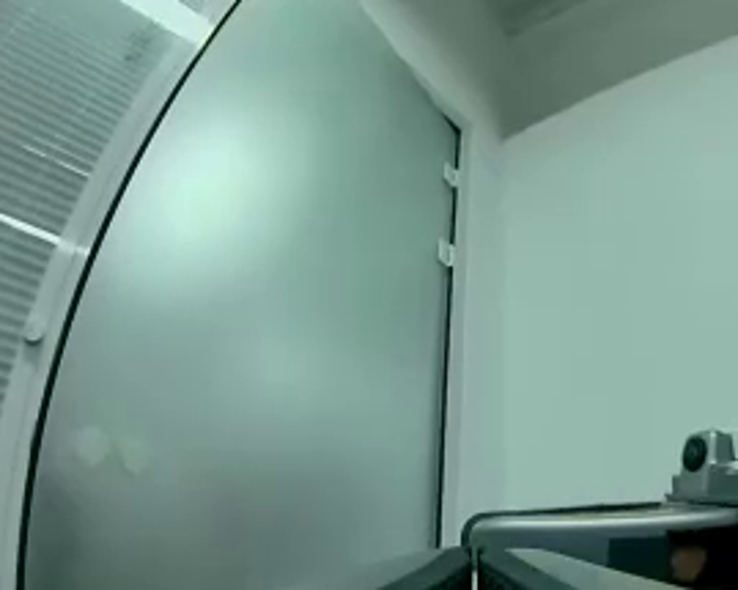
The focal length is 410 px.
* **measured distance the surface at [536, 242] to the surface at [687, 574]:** 134.3 cm
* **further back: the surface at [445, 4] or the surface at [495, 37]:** The surface at [495, 37]
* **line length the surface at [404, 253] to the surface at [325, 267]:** 26.5 cm
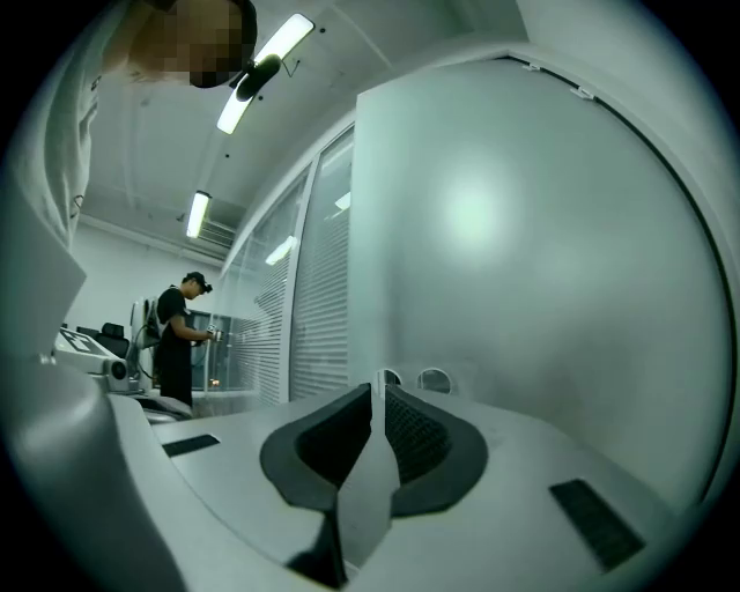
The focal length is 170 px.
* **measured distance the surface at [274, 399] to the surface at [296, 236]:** 76.4 cm
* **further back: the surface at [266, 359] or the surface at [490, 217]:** The surface at [266, 359]
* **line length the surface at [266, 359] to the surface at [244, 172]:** 297.0 cm
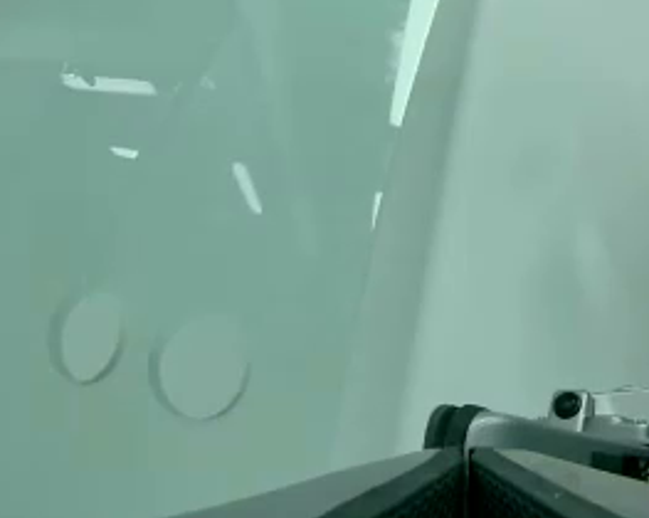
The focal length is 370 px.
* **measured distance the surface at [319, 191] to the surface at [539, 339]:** 32.3 cm
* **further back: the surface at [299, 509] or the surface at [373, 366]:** The surface at [373, 366]
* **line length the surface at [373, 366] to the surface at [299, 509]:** 32.8 cm
